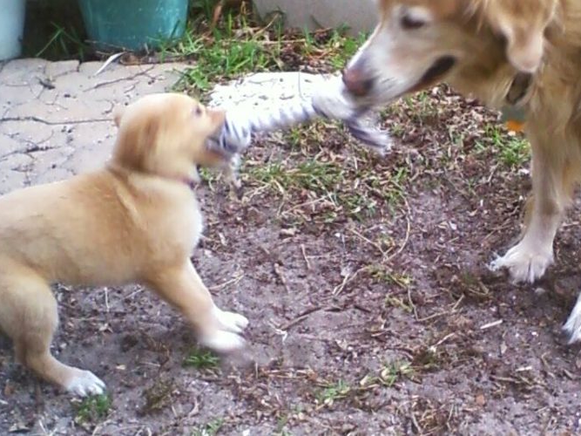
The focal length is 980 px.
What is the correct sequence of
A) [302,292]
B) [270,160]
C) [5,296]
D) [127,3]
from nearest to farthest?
[5,296], [302,292], [270,160], [127,3]

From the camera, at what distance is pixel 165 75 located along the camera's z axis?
16.0ft

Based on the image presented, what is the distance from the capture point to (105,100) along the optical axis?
470 centimetres

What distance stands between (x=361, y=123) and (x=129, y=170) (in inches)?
49.0

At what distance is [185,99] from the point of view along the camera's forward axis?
2.93 metres

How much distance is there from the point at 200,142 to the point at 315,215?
3.45 ft

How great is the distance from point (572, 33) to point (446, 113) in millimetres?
1531

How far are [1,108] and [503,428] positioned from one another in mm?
2949

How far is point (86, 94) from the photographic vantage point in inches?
188

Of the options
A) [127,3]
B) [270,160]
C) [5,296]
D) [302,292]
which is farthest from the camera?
[127,3]

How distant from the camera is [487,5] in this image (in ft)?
9.13

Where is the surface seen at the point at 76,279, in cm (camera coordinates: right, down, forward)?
(-64, 18, 295)

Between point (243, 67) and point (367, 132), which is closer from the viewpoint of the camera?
point (367, 132)

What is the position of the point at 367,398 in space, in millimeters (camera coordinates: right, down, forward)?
(239, 563, 3053)

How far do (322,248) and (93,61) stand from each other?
2.08 meters

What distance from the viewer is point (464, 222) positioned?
3869 millimetres

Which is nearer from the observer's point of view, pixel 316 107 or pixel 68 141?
pixel 316 107

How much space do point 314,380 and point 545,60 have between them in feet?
4.05

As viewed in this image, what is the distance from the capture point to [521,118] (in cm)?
322

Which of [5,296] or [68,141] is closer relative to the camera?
[5,296]

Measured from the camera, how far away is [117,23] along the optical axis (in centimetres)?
516

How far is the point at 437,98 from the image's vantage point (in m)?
4.58

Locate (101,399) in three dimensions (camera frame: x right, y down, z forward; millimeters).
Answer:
(-580, 558, 3046)
